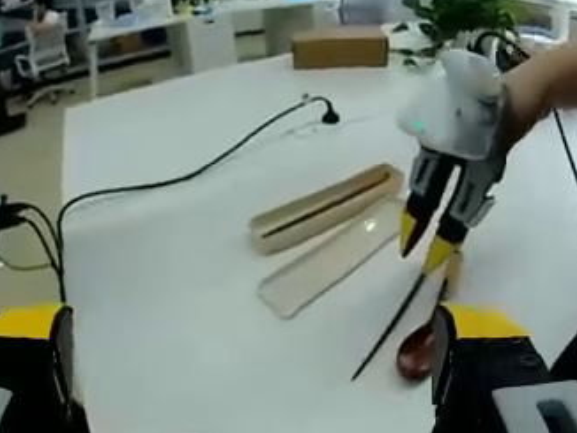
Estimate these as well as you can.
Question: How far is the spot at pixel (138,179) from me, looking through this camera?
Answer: 61.2 centimeters

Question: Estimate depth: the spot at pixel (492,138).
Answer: 24.6 centimeters

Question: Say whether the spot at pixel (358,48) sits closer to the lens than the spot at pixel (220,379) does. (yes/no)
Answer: no

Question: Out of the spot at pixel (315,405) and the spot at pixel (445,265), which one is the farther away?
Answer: the spot at pixel (445,265)

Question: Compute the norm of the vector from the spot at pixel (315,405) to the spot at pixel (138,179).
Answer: 48.0 centimeters

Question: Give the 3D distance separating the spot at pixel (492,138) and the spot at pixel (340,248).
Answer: 24.4 centimeters

